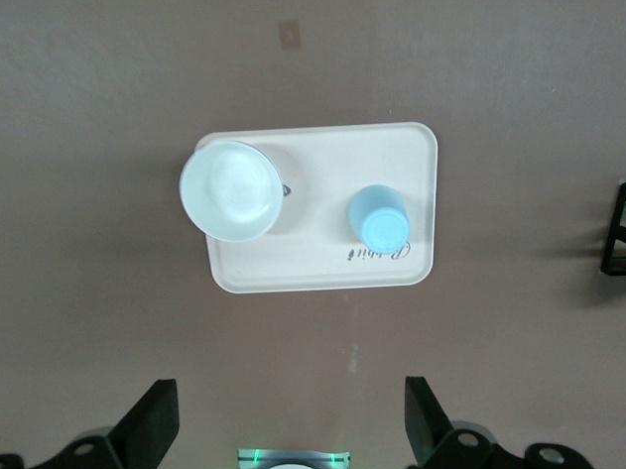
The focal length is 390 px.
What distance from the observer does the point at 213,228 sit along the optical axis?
47.6 centimetres

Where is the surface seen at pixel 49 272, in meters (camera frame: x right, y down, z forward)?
(-0.373, 0.054, 0.543)

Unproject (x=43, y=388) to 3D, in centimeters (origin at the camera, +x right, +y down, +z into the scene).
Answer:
(-42.7, 24.4, 60.5)

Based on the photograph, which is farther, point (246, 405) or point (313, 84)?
point (246, 405)

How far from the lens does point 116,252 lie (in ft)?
1.749

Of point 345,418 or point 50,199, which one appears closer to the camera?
point 50,199

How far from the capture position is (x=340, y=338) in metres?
0.574

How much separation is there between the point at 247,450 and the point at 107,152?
0.518 metres

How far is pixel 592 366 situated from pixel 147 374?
694 millimetres

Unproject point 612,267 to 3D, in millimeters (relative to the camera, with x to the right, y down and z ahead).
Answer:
(417, 46, 525)

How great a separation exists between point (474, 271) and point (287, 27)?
40.0 centimetres

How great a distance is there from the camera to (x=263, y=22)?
442 millimetres

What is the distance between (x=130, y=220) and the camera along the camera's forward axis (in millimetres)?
518

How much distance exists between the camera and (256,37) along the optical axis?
17.60 inches

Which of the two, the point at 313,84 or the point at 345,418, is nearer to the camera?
the point at 313,84

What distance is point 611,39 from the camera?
44.4 cm

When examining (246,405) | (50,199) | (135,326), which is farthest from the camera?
(246,405)

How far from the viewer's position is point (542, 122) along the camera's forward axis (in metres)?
0.474

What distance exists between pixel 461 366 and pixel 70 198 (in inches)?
24.05

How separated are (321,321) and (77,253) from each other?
356 millimetres

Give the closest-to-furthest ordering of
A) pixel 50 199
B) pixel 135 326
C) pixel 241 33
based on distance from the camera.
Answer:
pixel 241 33, pixel 50 199, pixel 135 326

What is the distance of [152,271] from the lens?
541 mm

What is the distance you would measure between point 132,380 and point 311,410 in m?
0.286
